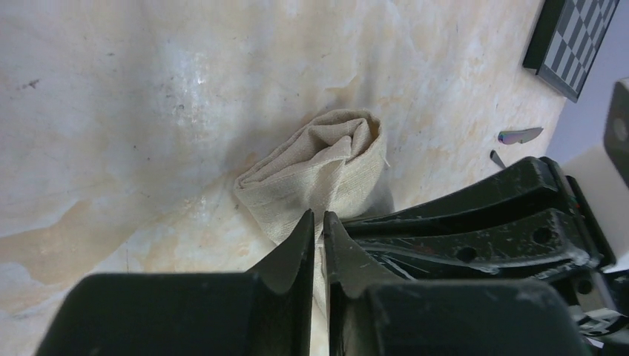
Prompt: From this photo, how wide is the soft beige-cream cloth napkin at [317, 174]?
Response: ~8.1 centimetres

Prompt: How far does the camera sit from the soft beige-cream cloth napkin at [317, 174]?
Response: ~15.7 centimetres

